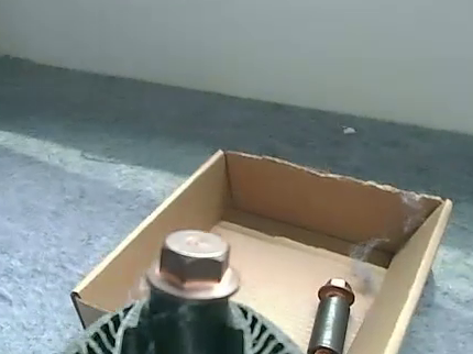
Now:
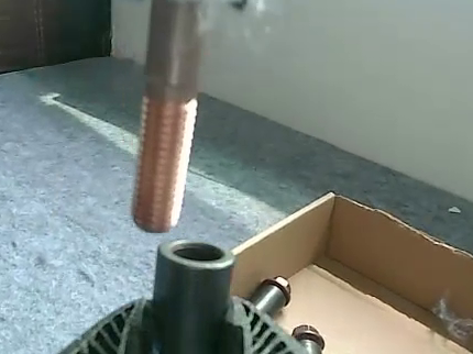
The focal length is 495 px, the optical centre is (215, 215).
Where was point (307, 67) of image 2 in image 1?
[181, 23]
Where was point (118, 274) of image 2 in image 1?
[35, 285]
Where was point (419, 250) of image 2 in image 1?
[309, 184]
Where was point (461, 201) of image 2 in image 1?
[352, 119]
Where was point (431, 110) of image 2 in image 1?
[305, 39]
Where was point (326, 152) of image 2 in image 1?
[221, 103]
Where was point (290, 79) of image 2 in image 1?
[169, 39]
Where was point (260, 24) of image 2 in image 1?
out of view
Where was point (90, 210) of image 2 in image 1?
out of view
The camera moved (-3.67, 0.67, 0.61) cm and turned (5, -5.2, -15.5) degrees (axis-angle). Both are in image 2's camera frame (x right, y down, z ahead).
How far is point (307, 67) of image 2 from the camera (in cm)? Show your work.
Match in image 1: (181, 23)
Lens distortion: small
Without the rotation = (181, 23) rotated by (-5, 5.2, 15.5) degrees = (271, 74)
Parallax in x = 271 − 307 = -36 px
Pixels from centre = 271 − 215 = 56 px
Depth = (focal length × move right − pixels from centre × move ahead) ÷ parallax = (495 × (-3.67) − 56 × 0.61) ÷ (-36) = (-1816.65 − 34.16) ÷ (-36) = -1850.81 ÷ (-36) = 51.4 cm
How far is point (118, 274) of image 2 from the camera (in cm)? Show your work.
Match in image 1: (35, 285)
Lens distortion: small
Without the rotation = (35, 285) rotated by (-5, 5.2, 15.5) degrees = (65, 282)
Parallax in x = 65 − 118 = -53 px
Pixels from centre = 65 − 215 = -150 px
Depth = (focal length × move right − pixels from centre × move ahead) ÷ parallax = (495 × (-3.67) − (-150) × 0.61) ÷ (-53) = (-1816.65 − (-91.5)) ÷ (-53) = -1725.15 ÷ (-53) = 32.6 cm
